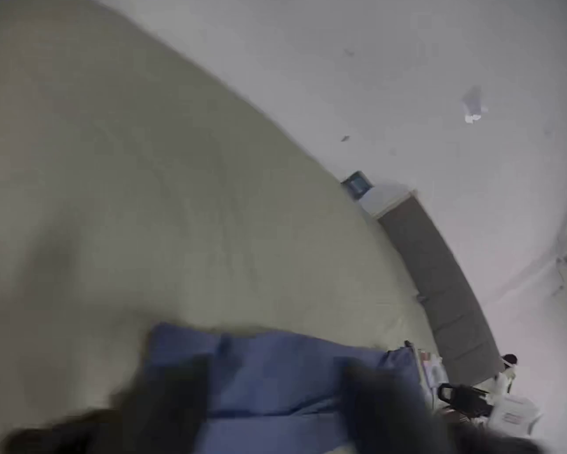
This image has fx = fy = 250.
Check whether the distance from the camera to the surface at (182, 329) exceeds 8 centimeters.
yes
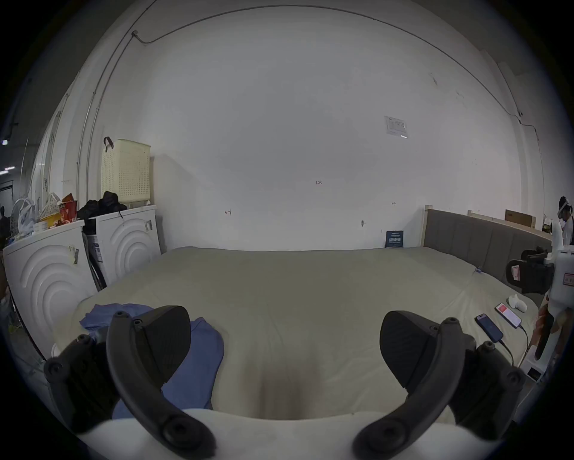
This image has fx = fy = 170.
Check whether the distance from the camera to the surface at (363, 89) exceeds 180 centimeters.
no
